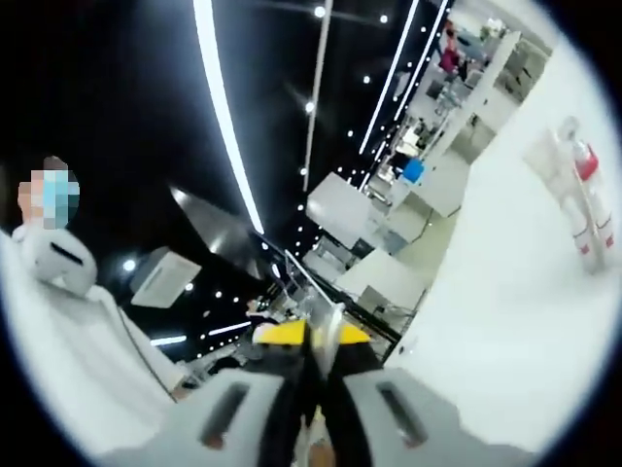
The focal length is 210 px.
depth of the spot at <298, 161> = 373 cm
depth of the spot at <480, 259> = 36 cm
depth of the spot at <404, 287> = 190 cm
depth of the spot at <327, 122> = 345 cm
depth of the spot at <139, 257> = 193 cm
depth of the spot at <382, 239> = 430 cm
